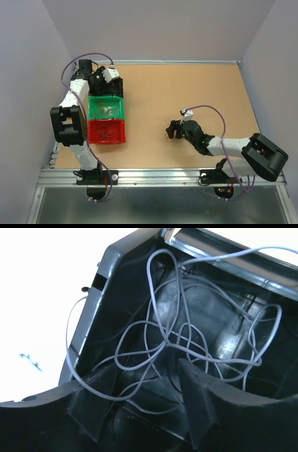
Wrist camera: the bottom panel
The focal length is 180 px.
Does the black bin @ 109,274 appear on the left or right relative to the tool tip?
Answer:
left
